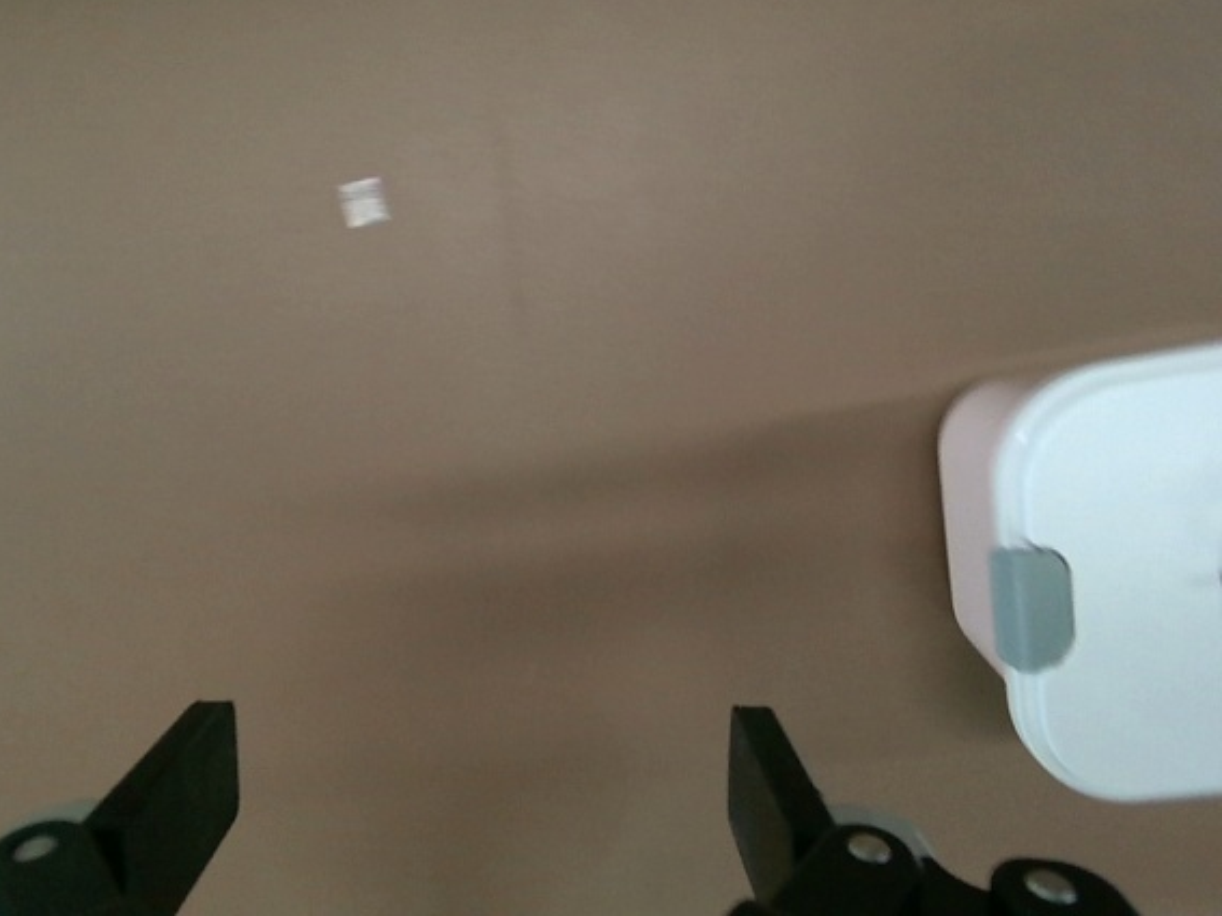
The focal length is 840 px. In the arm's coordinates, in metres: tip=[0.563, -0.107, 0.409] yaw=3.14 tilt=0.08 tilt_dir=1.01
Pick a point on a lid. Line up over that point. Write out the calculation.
Lid: pixel (1108, 464)
Spot straight below the gripper: (548, 411)
Offset right in the image ≈ 0.283 m
Offset up in the image ≈ -0.012 m
Image right, in the arm's axes = (cos(yaw), sin(yaw)) = (cos(3.14), sin(3.14)) = (-1.000, 0.002)
Image up, in the arm's axes = (-sin(yaw), cos(yaw)) = (-0.002, -1.000)
Move = offset right * image right + offset up * image up = 0.283 * (-1.000, 0.002) + (-0.012) * (-0.002, -1.000) = (-0.283, 0.013) m
New position = tip + move = (0.563, -0.107) + (-0.283, 0.013) = (0.280, -0.094) m
Length of the move = sqrt((-0.283)^2 + 0.013^2) = 0.283 m
Lined up to begin with (within 0.02 m)? 0.283 >= 0.02, so no
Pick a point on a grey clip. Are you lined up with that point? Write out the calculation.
Grey clip: pixel (1033, 591)
Spot straight below the gripper: (548, 411)
Offset right in the image ≈ 0.247 m
Offset up in the image ≈ -0.076 m
Image right, in the arm's axes = (cos(yaw), sin(yaw)) = (cos(3.14), sin(3.14)) = (-1.000, 0.002)
Image up, in the arm's axes = (-sin(yaw), cos(yaw)) = (-0.002, -1.000)
Move = offset right * image right + offset up * image up = 0.247 * (-1.000, 0.002) + (-0.076) * (-0.002, -1.000) = (-0.247, 0.076) m
New position = tip + move = (0.563, -0.107) + (-0.247, 0.076) = (0.316, -0.031) m
Length of the move = sqrt((-0.247)^2 + 0.076^2) = 0.258 m
Lined up (within 0.02 m)? 0.258 >= 0.02, so no
